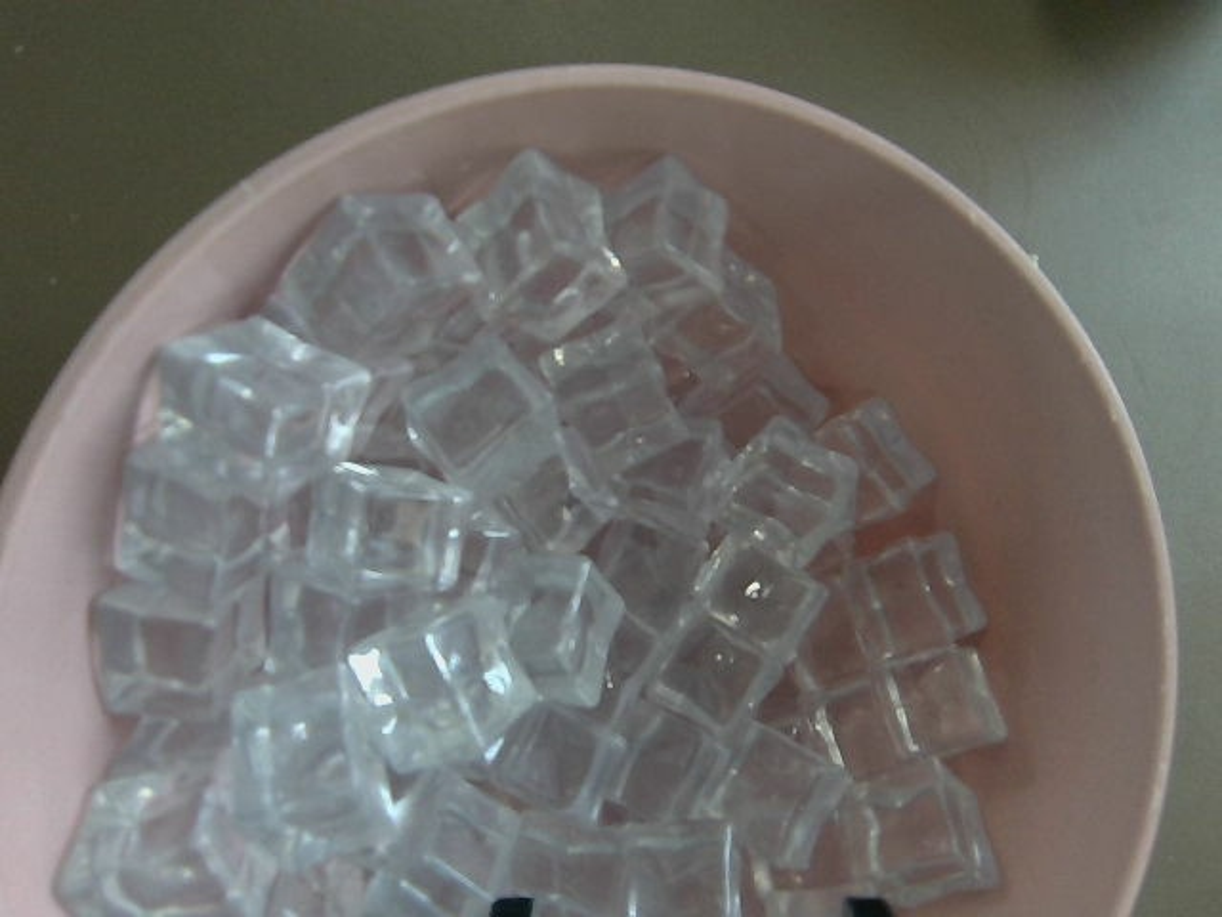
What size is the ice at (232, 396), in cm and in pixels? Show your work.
True span ≈ 3.4 cm
Edges: (159, 361), (346, 451)
Span in pixels = √((346 - 159)² + (451 - 361)²) = 208 px
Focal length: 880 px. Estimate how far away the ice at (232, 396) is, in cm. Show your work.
Depth = focal length · true span / span in pixels = 880 · 3.4 / 208 = 14.4 cm
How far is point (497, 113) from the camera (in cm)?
14.1
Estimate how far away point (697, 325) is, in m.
0.184
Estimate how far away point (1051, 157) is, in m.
0.281
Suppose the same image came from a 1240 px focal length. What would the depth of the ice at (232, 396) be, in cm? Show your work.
Depth = focal length · true span / span in pixels = 1240 · 3.4 / 208 = 20.3 cm
